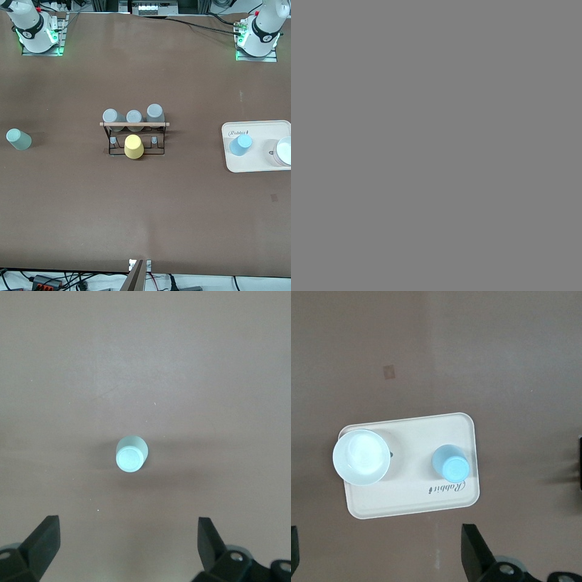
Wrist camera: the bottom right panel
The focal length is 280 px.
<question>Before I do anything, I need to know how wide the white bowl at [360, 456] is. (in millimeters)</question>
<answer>roughly 119 millimeters</answer>
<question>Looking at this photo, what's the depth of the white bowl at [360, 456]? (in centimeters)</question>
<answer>Roughly 61.1 centimeters from the viewpoint.</answer>
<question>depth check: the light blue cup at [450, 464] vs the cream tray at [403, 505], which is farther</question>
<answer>The more distant is the cream tray.</answer>
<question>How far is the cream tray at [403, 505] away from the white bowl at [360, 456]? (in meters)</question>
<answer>~0.154 meters</answer>
